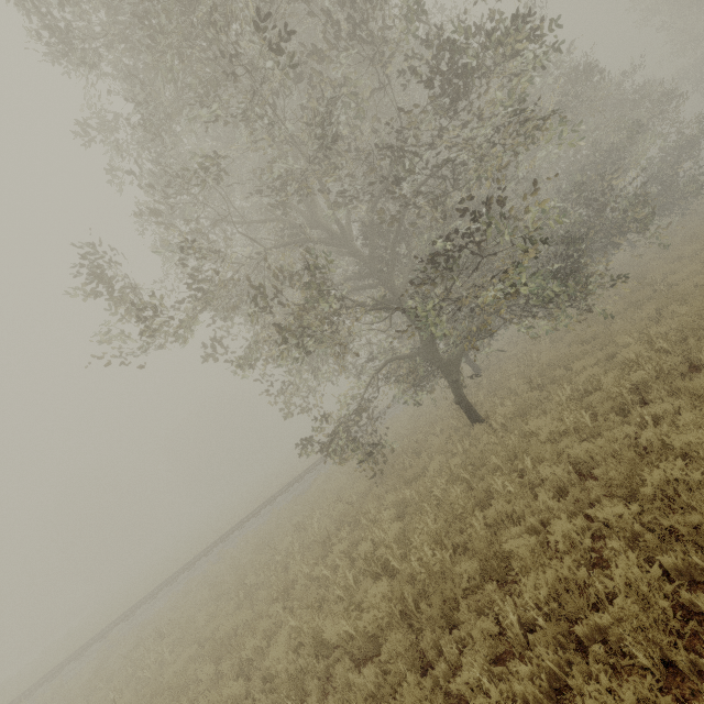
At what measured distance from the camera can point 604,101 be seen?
18469 mm

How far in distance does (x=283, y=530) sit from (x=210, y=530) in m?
19.8

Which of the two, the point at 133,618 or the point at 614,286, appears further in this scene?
the point at 133,618

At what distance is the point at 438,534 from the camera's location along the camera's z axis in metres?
6.97

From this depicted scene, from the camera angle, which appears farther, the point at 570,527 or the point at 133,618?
the point at 133,618

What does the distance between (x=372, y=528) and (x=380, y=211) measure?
26.3ft

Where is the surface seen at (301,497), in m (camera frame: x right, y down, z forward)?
(-2.84, 8.26, 19.95)

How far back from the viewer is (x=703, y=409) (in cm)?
561

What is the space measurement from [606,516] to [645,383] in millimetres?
4265

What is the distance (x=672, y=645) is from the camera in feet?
11.3

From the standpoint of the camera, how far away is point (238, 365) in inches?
404

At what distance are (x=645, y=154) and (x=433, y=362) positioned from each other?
13.4 metres

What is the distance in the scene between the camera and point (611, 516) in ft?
15.7

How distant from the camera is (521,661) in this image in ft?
14.3

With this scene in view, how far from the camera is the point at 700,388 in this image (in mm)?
5762

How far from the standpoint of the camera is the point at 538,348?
1512 centimetres

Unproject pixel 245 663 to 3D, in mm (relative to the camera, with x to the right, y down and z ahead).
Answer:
(-2335, 6859, 7742)

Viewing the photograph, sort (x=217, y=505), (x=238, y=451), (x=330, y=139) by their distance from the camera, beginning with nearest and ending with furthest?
(x=330, y=139), (x=217, y=505), (x=238, y=451)

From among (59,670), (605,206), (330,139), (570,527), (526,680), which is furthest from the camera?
(59,670)

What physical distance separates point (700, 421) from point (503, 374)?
906 centimetres

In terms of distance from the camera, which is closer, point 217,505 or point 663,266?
point 663,266

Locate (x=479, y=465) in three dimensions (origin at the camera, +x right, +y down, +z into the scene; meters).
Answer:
(3.35, 3.00, 9.29)
